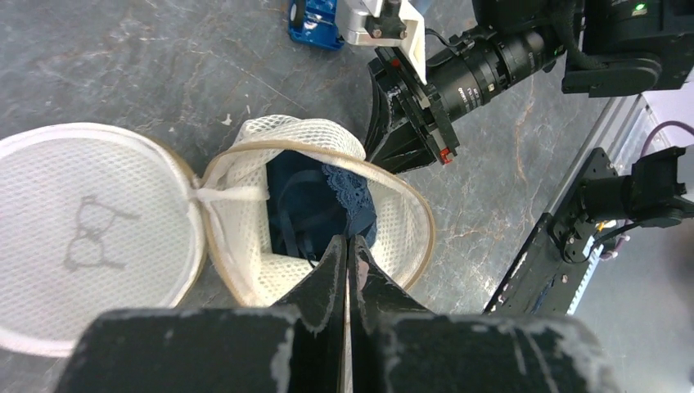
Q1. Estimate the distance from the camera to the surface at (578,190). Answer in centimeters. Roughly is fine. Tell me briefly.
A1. Somewhere near 53 cm.

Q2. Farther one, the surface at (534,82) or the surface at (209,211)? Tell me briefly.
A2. Probably the surface at (534,82).

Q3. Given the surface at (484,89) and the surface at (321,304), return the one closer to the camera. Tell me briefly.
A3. The surface at (321,304) sits closer.

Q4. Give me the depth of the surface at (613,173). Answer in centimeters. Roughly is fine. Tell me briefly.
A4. 58 cm or so.

